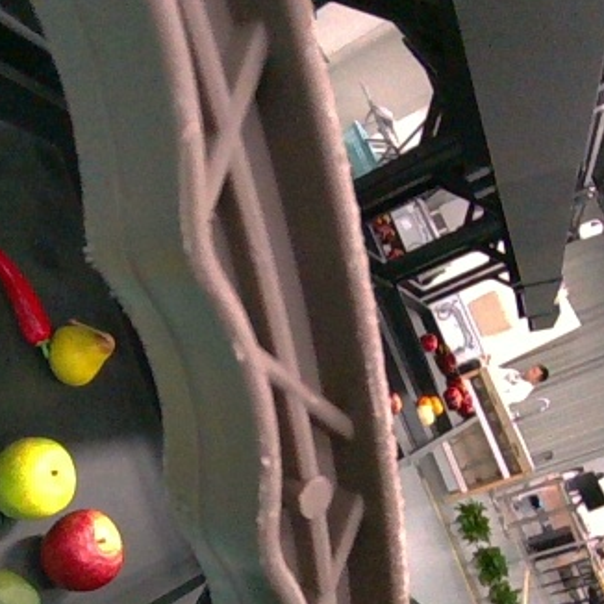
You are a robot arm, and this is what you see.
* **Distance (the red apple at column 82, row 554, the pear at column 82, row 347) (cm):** 25.8
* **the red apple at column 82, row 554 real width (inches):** 3.2
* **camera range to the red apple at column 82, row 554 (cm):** 72.5
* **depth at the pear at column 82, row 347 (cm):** 86.6
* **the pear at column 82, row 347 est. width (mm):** 67
